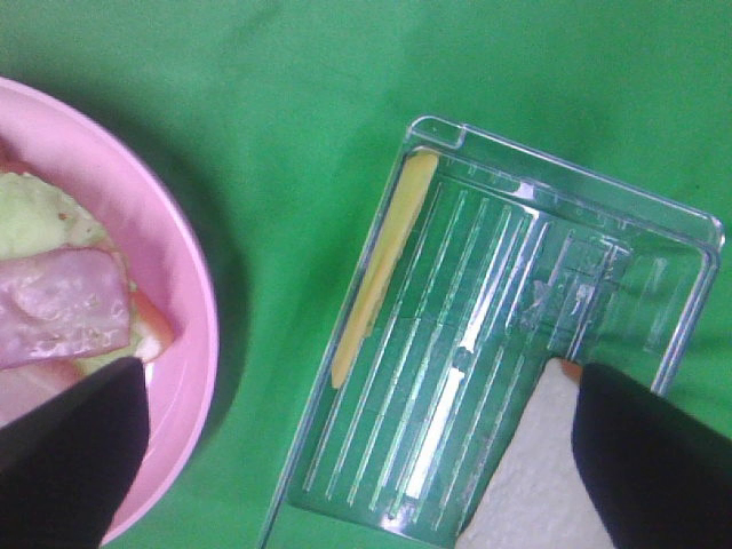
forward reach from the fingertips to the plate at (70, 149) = 13.2 centimeters.
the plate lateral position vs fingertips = Left: 11.6 centimeters.
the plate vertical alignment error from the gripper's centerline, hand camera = Up: 2.9 centimeters.
